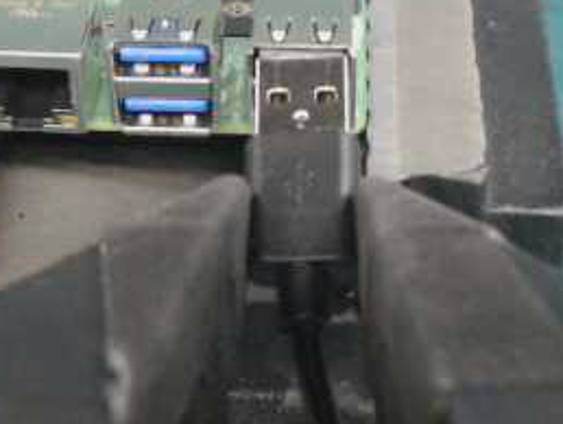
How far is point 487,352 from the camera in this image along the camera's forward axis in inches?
3.59

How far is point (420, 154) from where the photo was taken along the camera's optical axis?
0.635 feet

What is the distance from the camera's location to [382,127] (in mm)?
198

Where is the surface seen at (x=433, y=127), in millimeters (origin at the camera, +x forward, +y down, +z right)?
(197, -12, 21)

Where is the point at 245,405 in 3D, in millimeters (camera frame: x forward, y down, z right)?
(220, 30, -6)

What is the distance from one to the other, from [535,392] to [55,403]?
1.11 inches

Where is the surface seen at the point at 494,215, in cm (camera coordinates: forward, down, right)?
(19.6, 0.0, 3.0)

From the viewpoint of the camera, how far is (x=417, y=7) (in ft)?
0.717

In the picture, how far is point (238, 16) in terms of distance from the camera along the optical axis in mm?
213

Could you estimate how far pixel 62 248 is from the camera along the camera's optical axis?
215 millimetres

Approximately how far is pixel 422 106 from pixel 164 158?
49 mm

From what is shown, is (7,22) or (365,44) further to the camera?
(365,44)

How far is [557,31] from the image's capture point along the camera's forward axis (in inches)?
12.13

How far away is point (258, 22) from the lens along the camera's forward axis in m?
0.188

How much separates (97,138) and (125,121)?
40 mm

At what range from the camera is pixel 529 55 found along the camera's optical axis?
22.1 centimetres

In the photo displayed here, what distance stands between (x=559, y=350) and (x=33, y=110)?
4.66 inches

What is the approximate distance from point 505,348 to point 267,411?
0.131 meters
